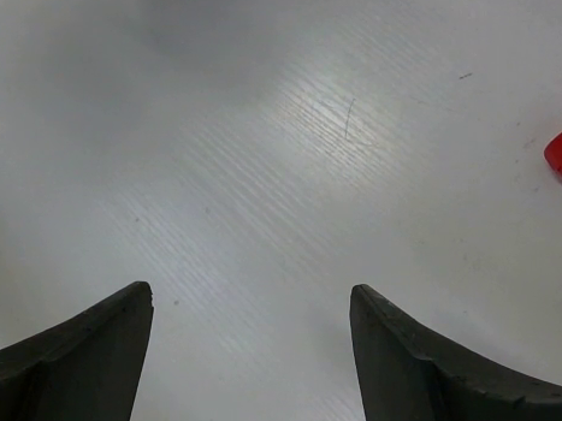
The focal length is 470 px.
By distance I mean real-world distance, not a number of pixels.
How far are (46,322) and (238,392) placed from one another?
0.154 metres

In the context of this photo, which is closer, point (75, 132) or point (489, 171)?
point (489, 171)

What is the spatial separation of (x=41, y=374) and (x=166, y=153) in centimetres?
23.6

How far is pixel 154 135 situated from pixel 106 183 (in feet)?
0.158

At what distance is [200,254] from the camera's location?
0.954 ft

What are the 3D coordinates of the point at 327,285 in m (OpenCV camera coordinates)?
(0.026, 0.042, 0.265)

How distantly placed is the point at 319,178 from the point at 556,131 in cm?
11.9

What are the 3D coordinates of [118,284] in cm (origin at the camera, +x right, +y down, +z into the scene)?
(-10.8, 4.9, 31.0)

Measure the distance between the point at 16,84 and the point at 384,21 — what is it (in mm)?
265

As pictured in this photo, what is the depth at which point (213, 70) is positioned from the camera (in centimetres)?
29.2

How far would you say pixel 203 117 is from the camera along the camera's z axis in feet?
0.963

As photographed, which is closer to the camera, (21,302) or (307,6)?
(307,6)

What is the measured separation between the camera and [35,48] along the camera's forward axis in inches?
13.36

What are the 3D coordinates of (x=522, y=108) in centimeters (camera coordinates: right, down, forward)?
(11.9, -5.0, 23.7)

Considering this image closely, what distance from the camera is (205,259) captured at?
290 millimetres

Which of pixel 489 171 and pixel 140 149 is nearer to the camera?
pixel 489 171

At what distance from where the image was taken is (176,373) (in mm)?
293

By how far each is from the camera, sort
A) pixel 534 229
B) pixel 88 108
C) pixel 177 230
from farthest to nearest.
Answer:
pixel 88 108
pixel 177 230
pixel 534 229

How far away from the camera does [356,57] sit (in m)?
0.264

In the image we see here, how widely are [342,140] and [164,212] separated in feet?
0.396

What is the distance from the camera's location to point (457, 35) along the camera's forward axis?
0.248 metres

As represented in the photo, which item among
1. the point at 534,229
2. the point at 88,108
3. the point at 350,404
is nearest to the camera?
the point at 534,229

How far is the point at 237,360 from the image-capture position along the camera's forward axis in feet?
0.920
